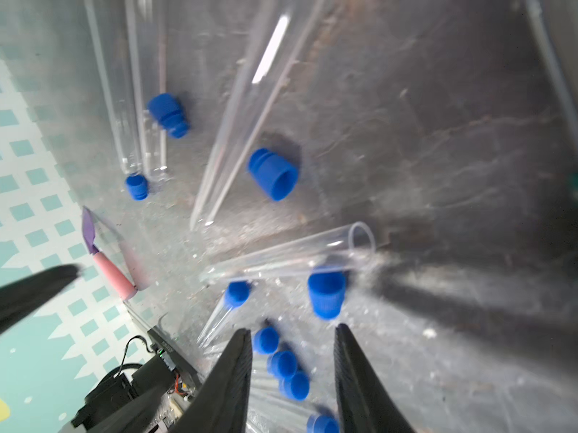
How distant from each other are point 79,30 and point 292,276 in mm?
246

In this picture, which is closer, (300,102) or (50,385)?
(300,102)

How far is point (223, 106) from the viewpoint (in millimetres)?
118

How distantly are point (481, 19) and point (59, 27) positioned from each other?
0.323 meters

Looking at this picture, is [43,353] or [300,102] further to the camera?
[43,353]

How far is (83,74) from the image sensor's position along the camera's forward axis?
0.221 meters

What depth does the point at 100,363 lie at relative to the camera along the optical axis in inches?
25.89

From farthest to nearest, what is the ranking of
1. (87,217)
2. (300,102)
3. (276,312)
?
(87,217) > (276,312) > (300,102)

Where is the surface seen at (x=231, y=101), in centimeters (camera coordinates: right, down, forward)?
(-2.7, -5.1, 11.3)

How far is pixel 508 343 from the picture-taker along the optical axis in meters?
0.078

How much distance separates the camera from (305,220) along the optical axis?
0.113 meters

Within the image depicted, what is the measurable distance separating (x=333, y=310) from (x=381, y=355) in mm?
33

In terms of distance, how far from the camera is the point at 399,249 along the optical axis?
0.291ft

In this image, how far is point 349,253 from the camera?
10.4cm

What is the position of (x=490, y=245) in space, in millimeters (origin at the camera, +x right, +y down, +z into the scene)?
(58, 8, 70)

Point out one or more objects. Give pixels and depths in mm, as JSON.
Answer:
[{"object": "open test tube", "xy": [286, 258], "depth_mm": 134}, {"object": "pink block", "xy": [110, 270], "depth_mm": 458}, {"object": "loose blue stopper", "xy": [325, 294], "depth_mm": 103}]

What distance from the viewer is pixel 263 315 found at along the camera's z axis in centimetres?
17.6

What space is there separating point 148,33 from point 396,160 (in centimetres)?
15.0
